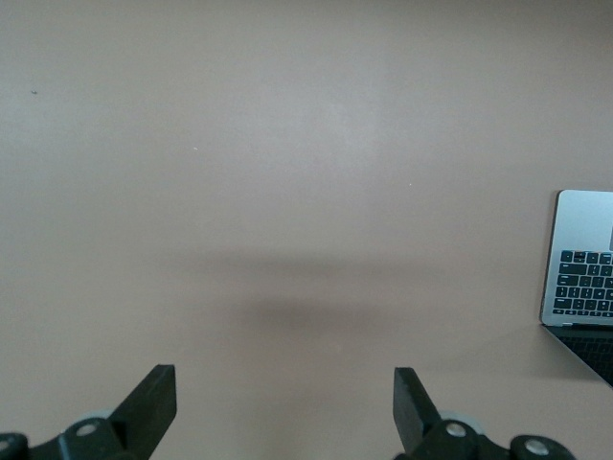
(1) Compute the depth of pixel (439, 328) in camera coordinates. Answer in a sentence.
Solution: From the lens, pixel (439, 328) is about 58.7 centimetres away.
(2) Find the distance between pixel (444, 256) and the camera. Answer in a sentence.
Solution: The z-distance from the camera to pixel (444, 256) is 57.1 centimetres.
(3) Say the depth of pixel (322, 172). Answer in a sentence.
Solution: Along the camera's viewing axis, pixel (322, 172) is 56.0 centimetres out.
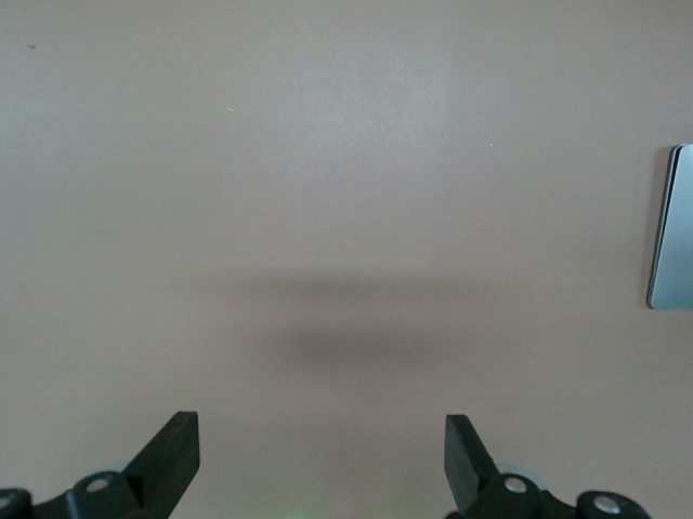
(4) Compute the depth of pixel (275, 454) in camera coordinates. Answer in a sentence.
Solution: From the lens, pixel (275, 454) is about 61.6 centimetres away.
(5) Find the distance between pixel (110, 103) and the camera. Answer in a sentence.
Solution: The z-distance from the camera to pixel (110, 103) is 52.9 centimetres.
(6) Say the depth of pixel (298, 383). Answer in a sentence.
Solution: Along the camera's viewing axis, pixel (298, 383) is 59.2 centimetres out.
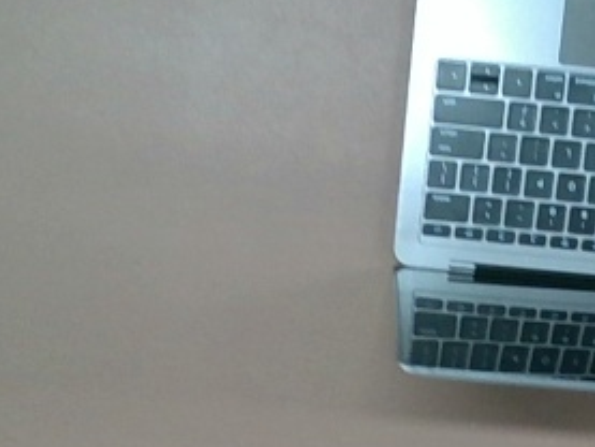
(7) Compute the depth of pixel (207, 39) in camera coordinates. Answer in a sentence.
Solution: From the lens, pixel (207, 39) is about 50.1 centimetres away.
(8) Find the distance between pixel (402, 263) and the camera. Answer in a sentence.
Solution: The z-distance from the camera to pixel (402, 263) is 48.8 centimetres.
(9) Say the depth of pixel (13, 54). Answer in a sentence.
Solution: Along the camera's viewing axis, pixel (13, 54) is 50.9 centimetres out.
